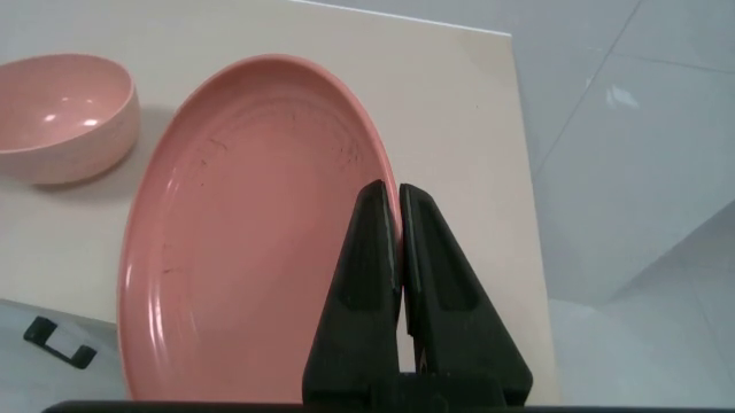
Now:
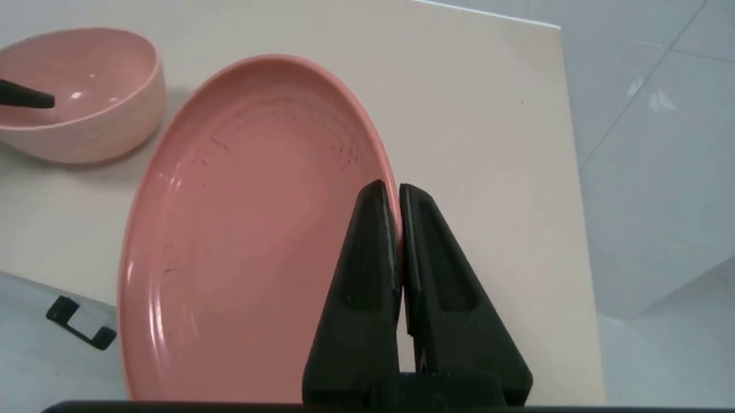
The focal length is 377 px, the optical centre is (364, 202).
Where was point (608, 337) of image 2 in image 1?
[580, 324]
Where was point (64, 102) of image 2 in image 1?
[38, 125]
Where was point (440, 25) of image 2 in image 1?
[401, 36]
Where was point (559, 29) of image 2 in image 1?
[510, 36]
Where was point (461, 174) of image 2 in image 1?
[424, 176]
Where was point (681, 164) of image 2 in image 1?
[631, 157]
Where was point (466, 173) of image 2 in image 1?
[429, 175]
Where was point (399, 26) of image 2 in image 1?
[362, 39]
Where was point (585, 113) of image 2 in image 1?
[541, 113]
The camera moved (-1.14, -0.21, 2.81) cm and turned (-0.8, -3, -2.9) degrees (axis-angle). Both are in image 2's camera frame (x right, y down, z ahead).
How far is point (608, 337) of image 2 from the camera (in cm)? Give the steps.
Match in image 1: (580, 324)
Lens distortion: small
Without the rotation = (580, 324) rotated by (0.8, 3, 2.9) degrees = (599, 334)
Disparity in x = 599 - 608 = -9 px, too small to triangulate
Depth ≈ 112.3 cm
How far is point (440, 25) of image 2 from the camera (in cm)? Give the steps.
Match in image 1: (401, 36)
Lens distortion: small
Without the rotation = (401, 36) rotated by (0.8, 3, 2.9) degrees = (430, 31)
Disparity in x = 430 - 440 = -10 px
Pixels from centre = 430 - 364 = 66 px
Depth = (focal length × move right - pixels from centre × move ahead) / disparity = (377 × (-1.14) - 66 × 2.81) / (-10) = (-429.78 - 185.46) / (-10) = -615.24 / (-10) = 61.5 cm
